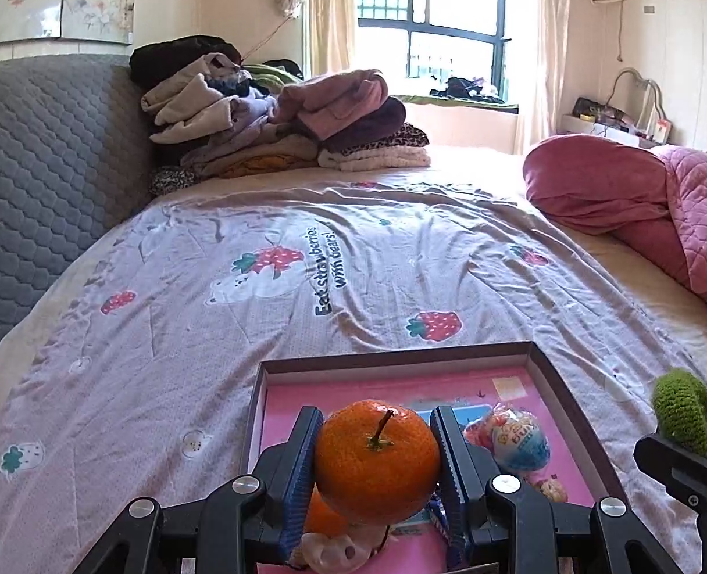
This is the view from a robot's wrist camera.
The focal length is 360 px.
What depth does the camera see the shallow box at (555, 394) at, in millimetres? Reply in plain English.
The depth is 314 mm.

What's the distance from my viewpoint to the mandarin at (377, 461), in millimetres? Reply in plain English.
85 mm from the camera.

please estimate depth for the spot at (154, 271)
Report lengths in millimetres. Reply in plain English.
I'd estimate 566 mm.

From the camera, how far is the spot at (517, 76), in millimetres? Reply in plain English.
The camera is 2553 mm from the spot at (517, 76).

